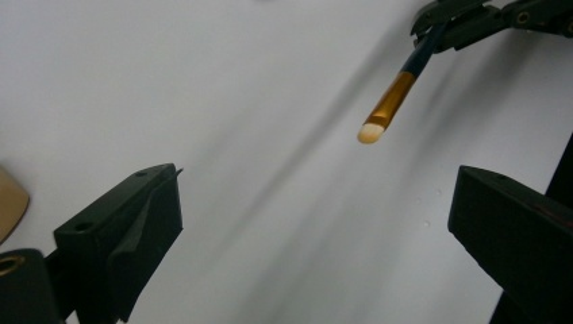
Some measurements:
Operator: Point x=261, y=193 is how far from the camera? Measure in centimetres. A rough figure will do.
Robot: 20 cm.
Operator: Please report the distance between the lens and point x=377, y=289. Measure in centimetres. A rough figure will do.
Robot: 18 cm.
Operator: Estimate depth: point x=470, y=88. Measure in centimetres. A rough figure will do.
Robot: 22 cm.
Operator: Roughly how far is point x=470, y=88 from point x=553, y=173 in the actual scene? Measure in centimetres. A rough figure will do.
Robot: 8 cm.
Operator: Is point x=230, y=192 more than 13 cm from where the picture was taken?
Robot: Yep.
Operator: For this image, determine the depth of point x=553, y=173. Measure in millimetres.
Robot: 199 mm.
